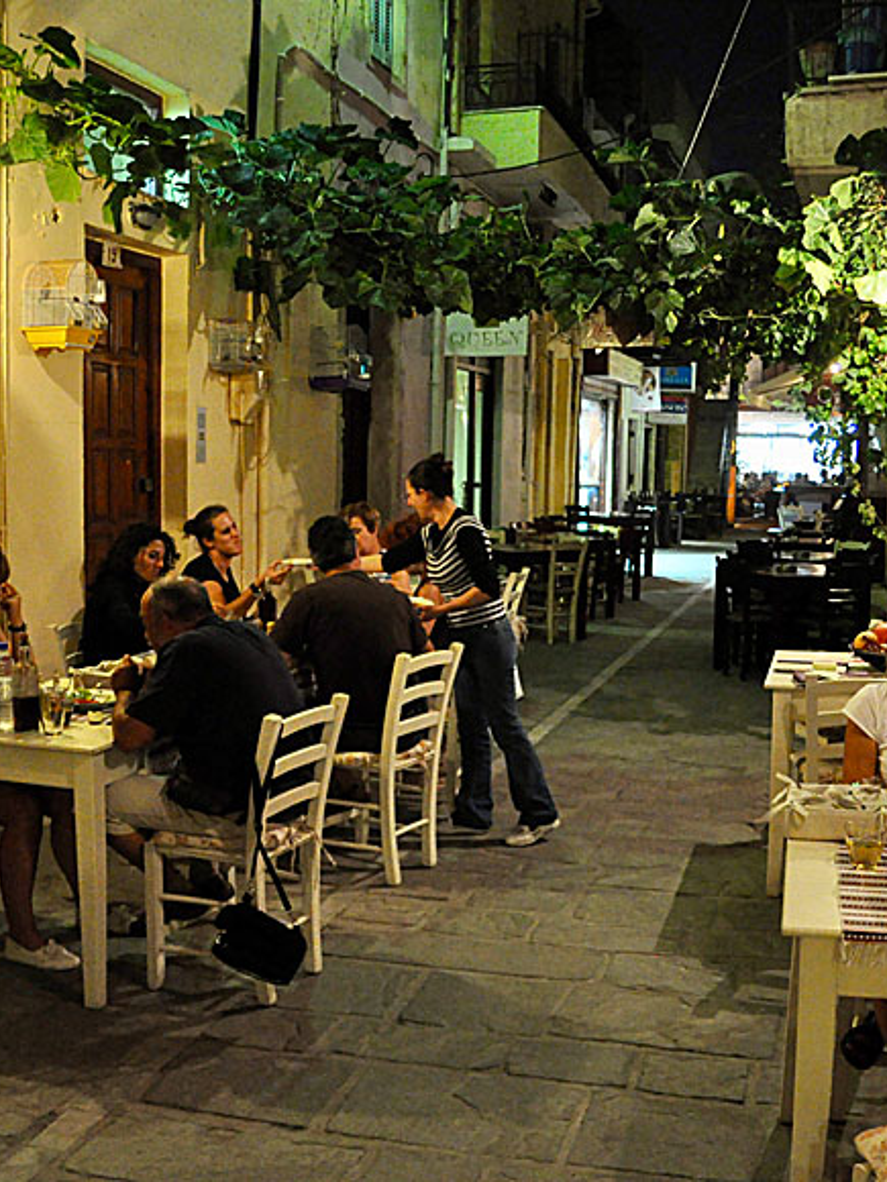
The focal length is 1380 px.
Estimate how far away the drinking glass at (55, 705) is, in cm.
477.7
